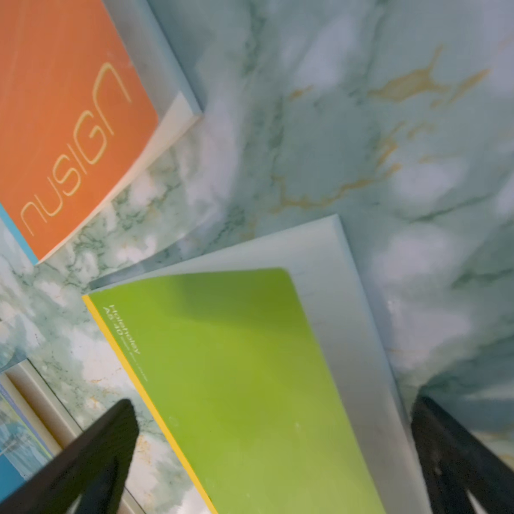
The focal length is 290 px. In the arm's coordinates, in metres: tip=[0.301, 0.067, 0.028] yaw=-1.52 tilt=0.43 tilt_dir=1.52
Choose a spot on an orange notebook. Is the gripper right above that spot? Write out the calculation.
Orange notebook: pixel (21, 72)
Going straight down, the gripper lands at: (286, 370)
Gap right in the image ≈ -0.107 m
Gap up in the image ≈ 0.099 m
Image right, in the arm's axes = (cos(yaw), sin(yaw)) = (cos(-1.52), sin(-1.52)) = (0.051, -0.999)
Image up, in the arm's axes = (-sin(yaw), cos(yaw)) = (0.999, 0.051)
Move = gap right * image right + gap up * image up = -0.107 * (0.051, -0.999) + 0.099 * (0.999, 0.051) = (0.093, 0.112) m
New position = tip + move = (0.301, 0.067) + (0.093, 0.112) = (0.394, 0.179) m
Distance to move = sqrt(0.093^2 + 0.112^2) = 0.146 m
Lined up (within 0.02 m)? 0.146 >= 0.02, so no
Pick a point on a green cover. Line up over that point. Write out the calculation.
Green cover: pixel (212, 338)
Going straight down, the gripper lands at: (286, 370)
Gap right in the image ≈ -0.034 m
Gap up in the image ≈ 0.003 m
Image right, in the arm's axes = (cos(yaw), sin(yaw)) = (cos(-1.52), sin(-1.52)) = (0.051, -0.999)
Image up, in the arm's axes = (-sin(yaw), cos(yaw)) = (0.999, 0.051)
Move = gap right * image right + gap up * image up = -0.034 * (0.051, -0.999) + 0.003 * (0.999, 0.051) = (0.001, 0.034) m
New position = tip + move = (0.301, 0.067) + (0.001, 0.034) = (0.302, 0.101) m
Distance to move = sqrt(0.001^2 + 0.034^2) = 0.034 m
Already lined up (within 0.02 m)? 0.034 >= 0.02, so no
